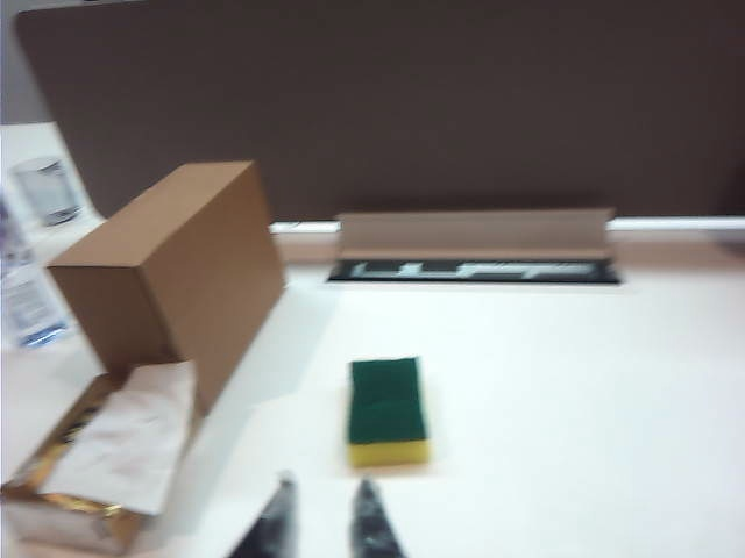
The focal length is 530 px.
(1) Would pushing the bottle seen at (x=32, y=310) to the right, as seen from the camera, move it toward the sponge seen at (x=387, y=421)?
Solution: Yes.
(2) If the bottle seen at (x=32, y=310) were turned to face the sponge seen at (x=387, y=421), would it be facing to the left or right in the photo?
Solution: Right.
